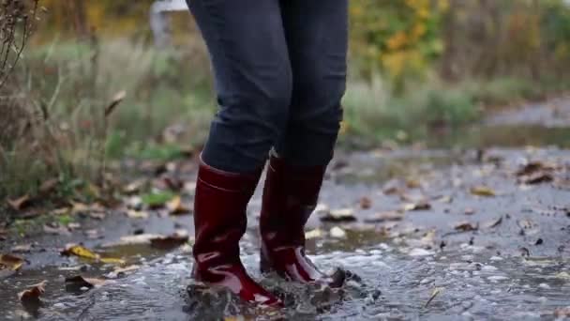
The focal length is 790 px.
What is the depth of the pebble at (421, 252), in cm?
298.6
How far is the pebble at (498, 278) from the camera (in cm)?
248.8
